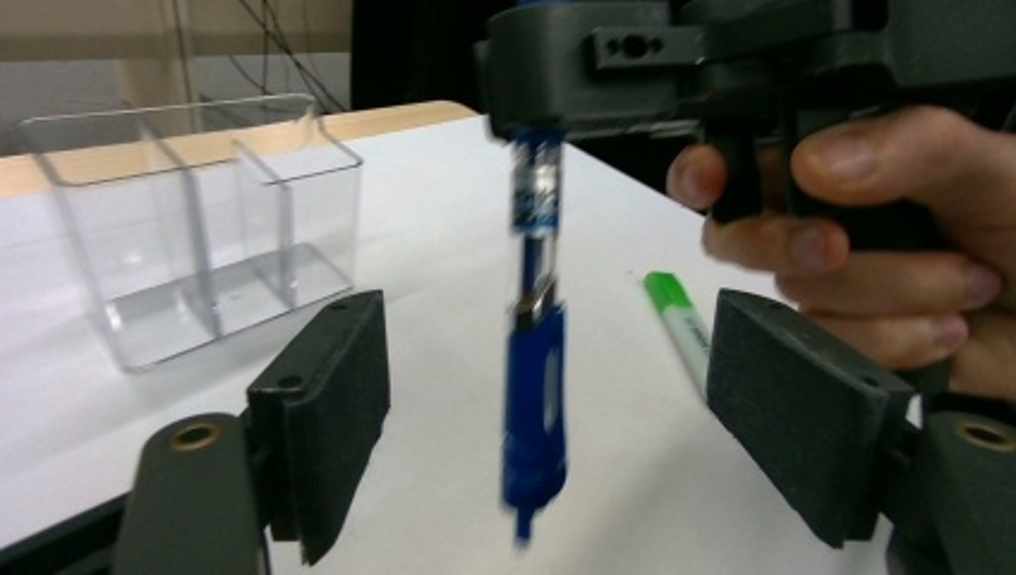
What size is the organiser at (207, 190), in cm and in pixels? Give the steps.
Actual span: about 13.1 cm
Edges: (72, 249), (340, 146)
Apparent span = sqrt((340 - 72)^2 + (249 - 146)^2) = 287 px
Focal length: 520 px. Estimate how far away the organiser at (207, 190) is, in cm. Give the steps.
Depth = focal length * actual span / apparent span = 520 * 13.1 / 287 = 23.7 cm
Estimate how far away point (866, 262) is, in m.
0.151
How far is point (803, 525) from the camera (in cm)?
26.1
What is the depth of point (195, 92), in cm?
153.4
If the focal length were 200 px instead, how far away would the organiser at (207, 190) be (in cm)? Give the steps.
Depth = focal length * actual span / apparent span = 200 * 13.1 / 287 = 9.1 cm
